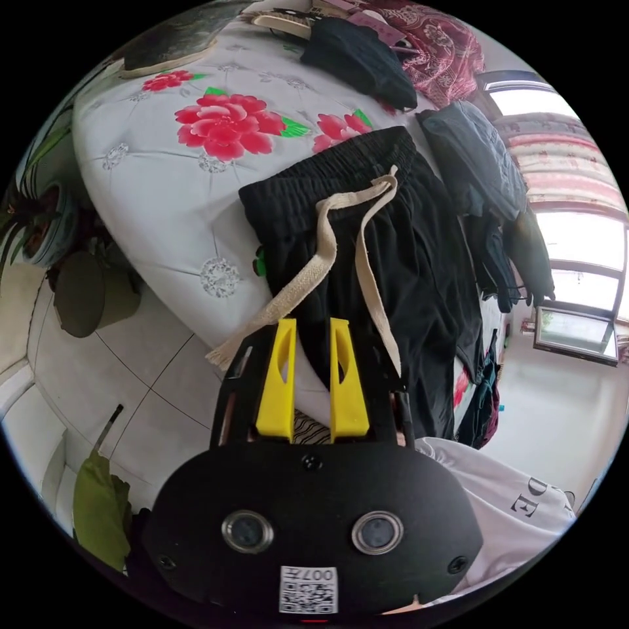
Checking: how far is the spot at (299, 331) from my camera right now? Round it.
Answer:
That's 19 centimetres.
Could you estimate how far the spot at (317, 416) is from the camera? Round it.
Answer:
Somewhere near 24 centimetres.
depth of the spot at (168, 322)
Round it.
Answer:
The spot at (168, 322) sits about 76 centimetres away.
